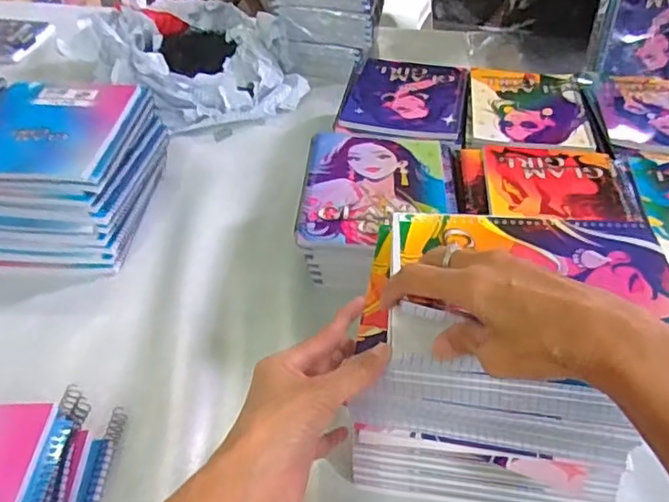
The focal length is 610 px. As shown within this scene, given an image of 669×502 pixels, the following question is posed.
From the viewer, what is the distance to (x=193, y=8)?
3.411ft

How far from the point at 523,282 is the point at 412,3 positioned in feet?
6.703

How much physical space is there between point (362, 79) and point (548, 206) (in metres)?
0.355

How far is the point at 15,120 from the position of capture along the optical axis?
2.278ft

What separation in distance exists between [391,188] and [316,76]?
49.2cm

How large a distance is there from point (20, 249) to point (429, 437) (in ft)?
1.580

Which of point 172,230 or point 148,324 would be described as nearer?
point 148,324

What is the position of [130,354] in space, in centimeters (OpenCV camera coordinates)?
(-18.9, 9.6, 58.0)

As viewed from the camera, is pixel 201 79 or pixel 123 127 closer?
pixel 123 127

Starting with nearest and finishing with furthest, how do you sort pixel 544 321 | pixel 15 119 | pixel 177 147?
pixel 544 321 → pixel 15 119 → pixel 177 147

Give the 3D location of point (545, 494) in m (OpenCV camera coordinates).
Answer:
(0.158, 0.182, 0.449)

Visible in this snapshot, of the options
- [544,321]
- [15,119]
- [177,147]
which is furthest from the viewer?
[177,147]

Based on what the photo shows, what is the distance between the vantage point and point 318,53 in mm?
1047

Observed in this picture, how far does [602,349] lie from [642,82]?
2.387 feet

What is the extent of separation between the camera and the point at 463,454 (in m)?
0.446

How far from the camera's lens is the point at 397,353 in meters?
0.380

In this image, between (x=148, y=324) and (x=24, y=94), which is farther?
(x=24, y=94)

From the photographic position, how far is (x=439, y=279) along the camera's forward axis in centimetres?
33.6

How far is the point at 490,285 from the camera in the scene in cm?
31.1

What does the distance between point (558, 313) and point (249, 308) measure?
15.16 inches

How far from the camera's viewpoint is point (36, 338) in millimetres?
597

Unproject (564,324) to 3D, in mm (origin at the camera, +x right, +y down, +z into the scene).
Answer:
(109, 35, 285)

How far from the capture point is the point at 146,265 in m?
0.676
